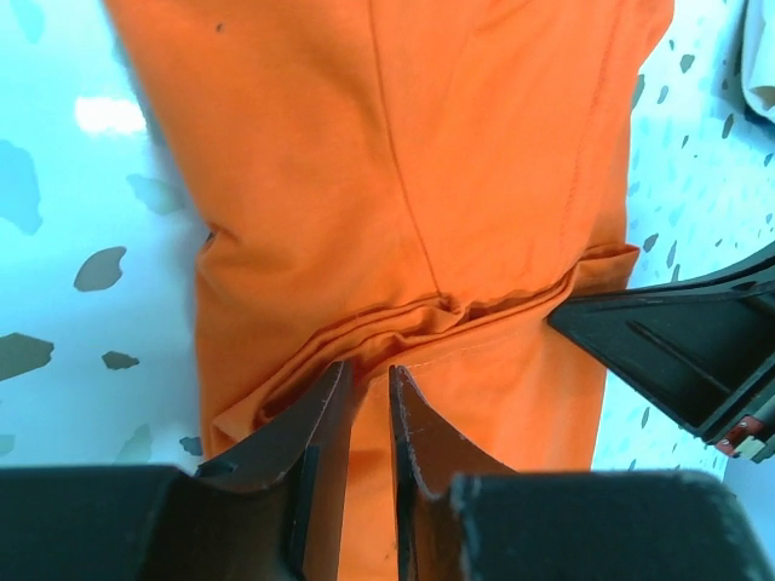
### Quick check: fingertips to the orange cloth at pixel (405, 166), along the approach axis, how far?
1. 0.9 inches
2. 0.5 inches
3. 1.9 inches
3. 1.9 inches

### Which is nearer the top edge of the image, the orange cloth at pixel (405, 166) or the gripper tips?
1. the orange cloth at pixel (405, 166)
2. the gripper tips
1. the orange cloth at pixel (405, 166)

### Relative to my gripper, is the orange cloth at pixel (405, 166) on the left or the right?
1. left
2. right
2. right

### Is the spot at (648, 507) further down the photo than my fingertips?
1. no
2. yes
2. yes

